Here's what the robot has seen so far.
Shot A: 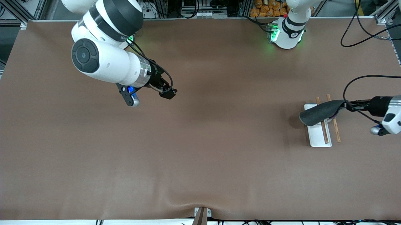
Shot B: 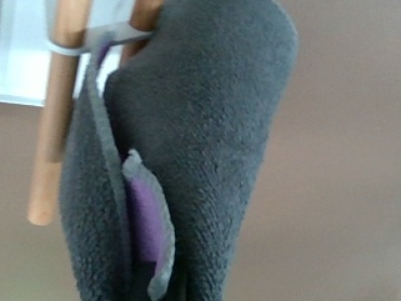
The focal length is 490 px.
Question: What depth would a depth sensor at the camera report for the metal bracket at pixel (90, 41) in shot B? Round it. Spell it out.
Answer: Nine inches

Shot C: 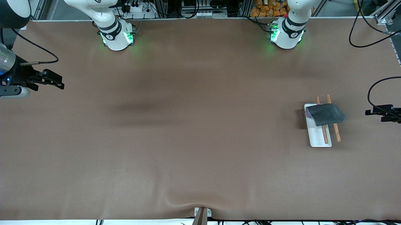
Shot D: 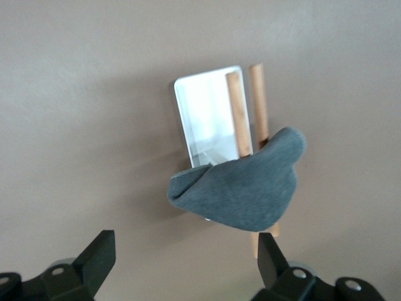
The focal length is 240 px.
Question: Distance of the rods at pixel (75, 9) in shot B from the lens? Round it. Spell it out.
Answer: Eight inches

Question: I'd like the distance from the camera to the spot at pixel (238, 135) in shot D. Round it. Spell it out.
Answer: Ten inches

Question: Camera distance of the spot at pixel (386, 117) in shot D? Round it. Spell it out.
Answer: Twenty inches

